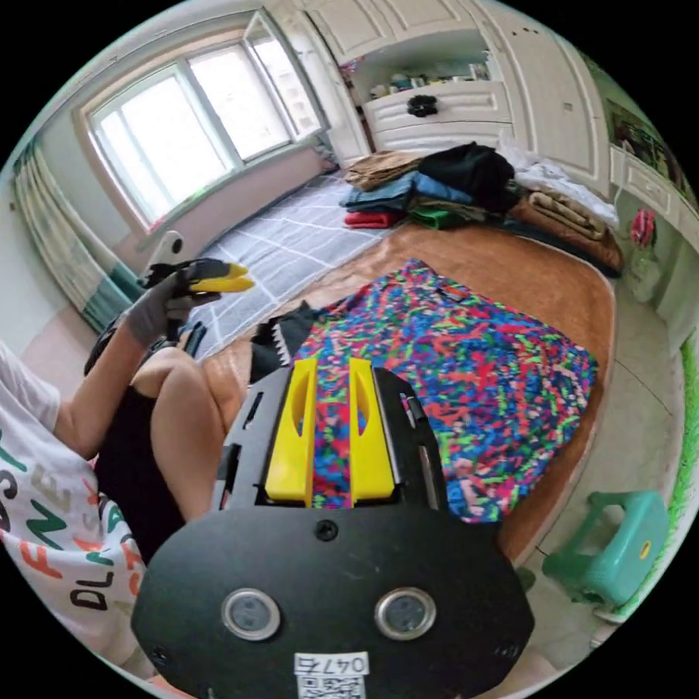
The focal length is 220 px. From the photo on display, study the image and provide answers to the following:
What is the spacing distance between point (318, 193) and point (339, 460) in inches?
82.55

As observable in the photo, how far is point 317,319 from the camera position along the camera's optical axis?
55.8 centimetres

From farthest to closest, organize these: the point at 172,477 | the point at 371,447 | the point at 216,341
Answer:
the point at 216,341 → the point at 172,477 → the point at 371,447

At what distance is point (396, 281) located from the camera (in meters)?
0.575

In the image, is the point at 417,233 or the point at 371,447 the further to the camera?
the point at 417,233

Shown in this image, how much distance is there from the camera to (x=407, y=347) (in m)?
0.421

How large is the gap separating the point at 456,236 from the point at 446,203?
15.7 centimetres

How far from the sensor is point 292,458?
6.5 centimetres

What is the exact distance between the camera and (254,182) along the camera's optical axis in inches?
69.13

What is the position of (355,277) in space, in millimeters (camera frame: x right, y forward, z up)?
(19, 660, 223)

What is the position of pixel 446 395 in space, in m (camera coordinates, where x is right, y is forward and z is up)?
(0.160, 0.332, -0.073)

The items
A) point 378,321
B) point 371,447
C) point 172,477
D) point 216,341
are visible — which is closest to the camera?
point 371,447

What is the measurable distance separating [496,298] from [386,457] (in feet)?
1.784

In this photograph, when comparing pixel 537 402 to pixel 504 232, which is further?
pixel 504 232

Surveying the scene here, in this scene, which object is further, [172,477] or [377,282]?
[377,282]

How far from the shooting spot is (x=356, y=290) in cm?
61.7

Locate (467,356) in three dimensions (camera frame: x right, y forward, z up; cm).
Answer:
(21.5, 36.4, -0.9)

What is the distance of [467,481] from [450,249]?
64.9 centimetres

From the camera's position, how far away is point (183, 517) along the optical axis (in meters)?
0.247

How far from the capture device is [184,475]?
0.880 ft

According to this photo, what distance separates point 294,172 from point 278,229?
1.339 meters

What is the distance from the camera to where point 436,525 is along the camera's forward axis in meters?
0.042

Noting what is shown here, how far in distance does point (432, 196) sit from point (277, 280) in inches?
26.80
